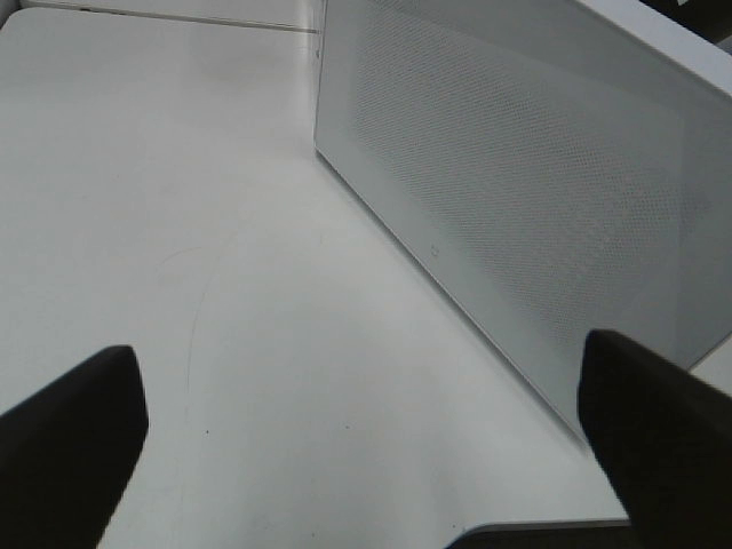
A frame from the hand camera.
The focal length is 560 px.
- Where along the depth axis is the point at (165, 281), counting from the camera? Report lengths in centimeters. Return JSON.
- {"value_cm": 43.3}
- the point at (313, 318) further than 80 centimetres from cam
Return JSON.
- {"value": false}
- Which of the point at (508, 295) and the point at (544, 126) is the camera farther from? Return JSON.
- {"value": "point at (508, 295)"}
